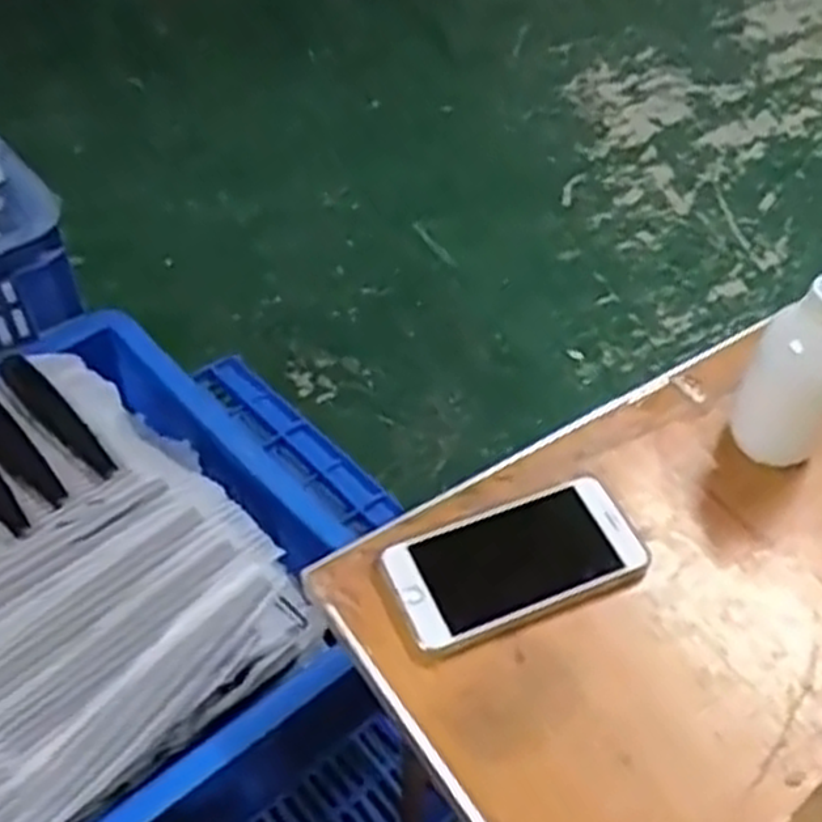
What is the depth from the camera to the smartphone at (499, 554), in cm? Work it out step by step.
Edge pixels: (402, 609), (625, 518)
Real size across the line of sight ≈ 15.1 cm
Size in the image = √((625 − 402)² + (609 − 518)²) = 241 px
Focal length ≈ 1020 px
Distance = focal length × real size / size in the image = 1020 × 15.1 / 241 = 63.9 cm
